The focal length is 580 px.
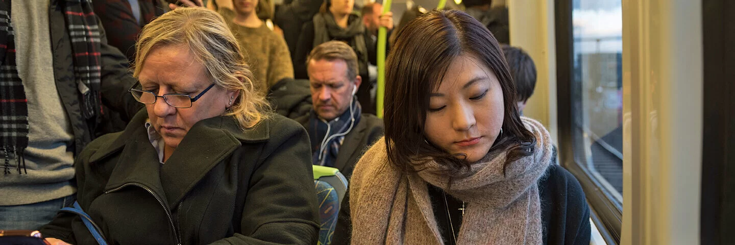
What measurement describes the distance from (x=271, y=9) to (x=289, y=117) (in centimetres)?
116

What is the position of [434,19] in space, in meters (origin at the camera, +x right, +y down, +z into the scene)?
(0.15, -0.23, 1.32)

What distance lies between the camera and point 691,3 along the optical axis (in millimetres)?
1048

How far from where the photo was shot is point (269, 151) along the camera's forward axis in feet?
5.46

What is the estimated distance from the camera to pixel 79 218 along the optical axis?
69.0 inches

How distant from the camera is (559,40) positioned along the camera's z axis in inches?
141

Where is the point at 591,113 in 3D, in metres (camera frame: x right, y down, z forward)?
(1.27, -0.05, 3.30)

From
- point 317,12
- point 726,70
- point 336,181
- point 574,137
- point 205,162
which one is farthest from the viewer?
point 317,12

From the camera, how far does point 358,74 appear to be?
4027 mm

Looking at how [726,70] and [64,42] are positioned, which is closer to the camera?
[726,70]

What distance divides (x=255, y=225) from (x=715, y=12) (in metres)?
1.15

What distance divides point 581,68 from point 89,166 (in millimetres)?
2654

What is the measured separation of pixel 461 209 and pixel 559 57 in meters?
2.47

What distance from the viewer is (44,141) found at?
1999 millimetres

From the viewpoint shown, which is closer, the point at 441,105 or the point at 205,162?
the point at 441,105

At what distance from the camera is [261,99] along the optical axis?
1936mm

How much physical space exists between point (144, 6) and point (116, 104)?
0.53 m

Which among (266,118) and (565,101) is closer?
(266,118)

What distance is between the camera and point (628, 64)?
1.22 meters

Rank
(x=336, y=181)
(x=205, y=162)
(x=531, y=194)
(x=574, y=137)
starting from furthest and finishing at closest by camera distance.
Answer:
1. (x=574, y=137)
2. (x=336, y=181)
3. (x=205, y=162)
4. (x=531, y=194)

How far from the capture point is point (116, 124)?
2430 mm

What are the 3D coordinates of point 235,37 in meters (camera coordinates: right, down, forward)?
(-0.43, -0.28, 1.90)

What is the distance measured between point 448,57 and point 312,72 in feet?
6.88
